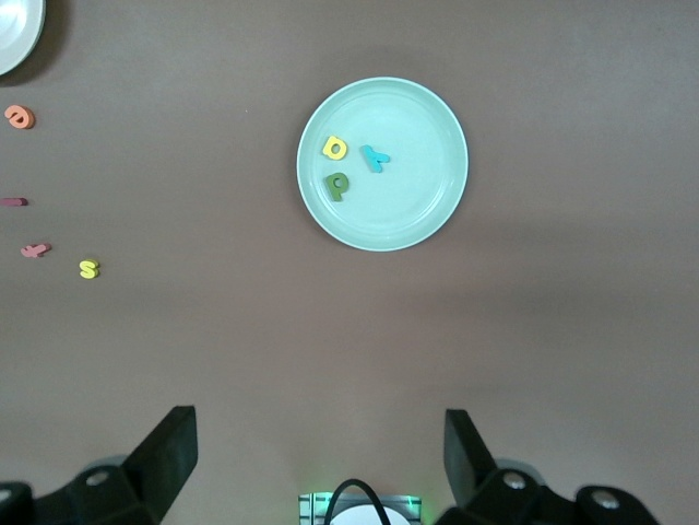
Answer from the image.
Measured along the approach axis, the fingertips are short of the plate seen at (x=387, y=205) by 37.2 centimetres.
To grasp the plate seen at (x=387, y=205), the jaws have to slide right.
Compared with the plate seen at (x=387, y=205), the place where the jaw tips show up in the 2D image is lower.
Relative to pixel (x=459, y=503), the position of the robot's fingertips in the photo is higher.
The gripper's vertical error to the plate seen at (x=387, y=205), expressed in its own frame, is 9.0 centimetres up.
